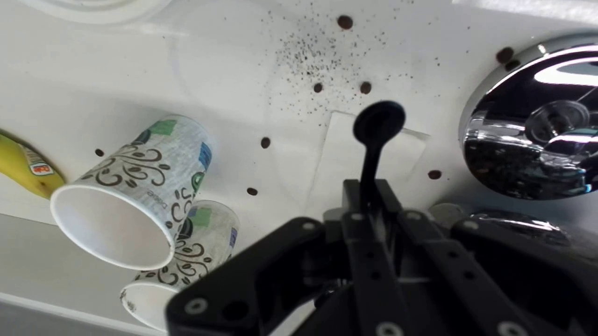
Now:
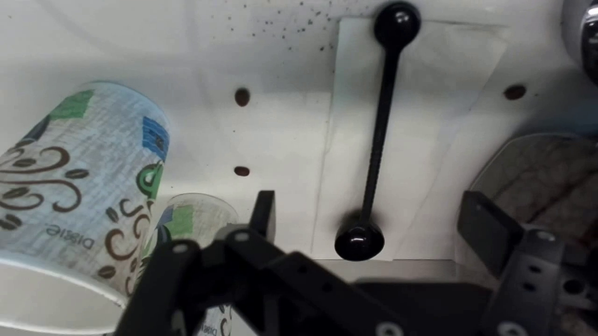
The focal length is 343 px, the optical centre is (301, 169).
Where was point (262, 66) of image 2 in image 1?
[282, 127]
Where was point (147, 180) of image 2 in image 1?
[196, 181]
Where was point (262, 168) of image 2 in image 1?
[266, 192]
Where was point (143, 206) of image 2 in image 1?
[191, 195]
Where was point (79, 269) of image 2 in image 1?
[158, 217]
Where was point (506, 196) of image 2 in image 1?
hidden
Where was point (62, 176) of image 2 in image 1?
[157, 166]
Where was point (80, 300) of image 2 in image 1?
[136, 246]
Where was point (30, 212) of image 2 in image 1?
[141, 181]
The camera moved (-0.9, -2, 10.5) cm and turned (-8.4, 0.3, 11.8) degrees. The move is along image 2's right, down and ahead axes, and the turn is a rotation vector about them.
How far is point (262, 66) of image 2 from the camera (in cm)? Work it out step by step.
Match in image 1: (282, 127)
Lens distortion: small
Without the rotation = (282, 127) rotated by (8.4, -0.3, -11.8) degrees = (266, 80)
Parallax in y = 80 - 66 = 14 px
Pixels from centre = 80 - 169 = -89 px
Depth = (focal length * move down - pixels from centre * move ahead) / parallax = (343 * (-2) - (-89) * 10.5) / 14 = (-686 - (-934.5)) / 14 = 248.5 / 14 = 17.8 cm
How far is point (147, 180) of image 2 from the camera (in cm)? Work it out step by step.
Match in image 1: (196, 181)
Lens distortion: small
Without the rotation = (196, 181) rotated by (8.4, -0.3, -11.8) degrees = (193, 152)
Parallax in x = 193 - 147 = 46 px
Pixels from centre = 193 - 301 = -108 px
Depth = (focal length * move right - pixels from centre * move ahead) / parallax = (343 * (-0.9) - (-108) * 10.5) / 46 = (-308.7 - (-1134)) / 46 = 825.3 / 46 = 17.9 cm
